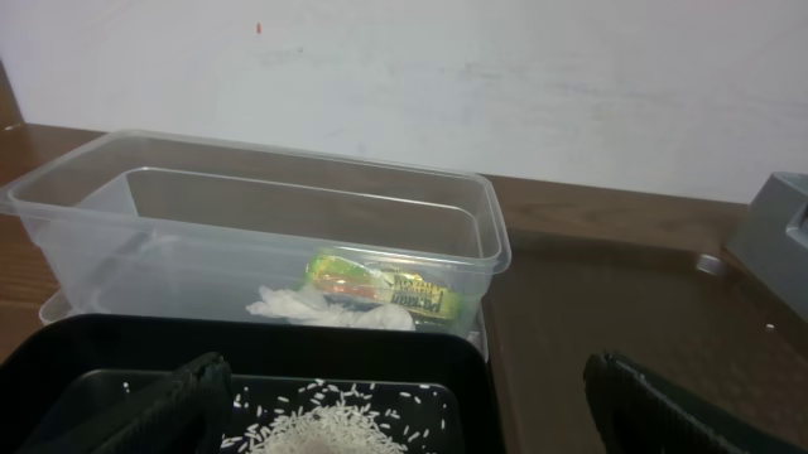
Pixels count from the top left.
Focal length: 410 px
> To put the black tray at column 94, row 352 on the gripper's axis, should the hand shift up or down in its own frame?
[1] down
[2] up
[1]
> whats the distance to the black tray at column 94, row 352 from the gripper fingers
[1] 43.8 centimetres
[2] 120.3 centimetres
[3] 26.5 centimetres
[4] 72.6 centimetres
[3]
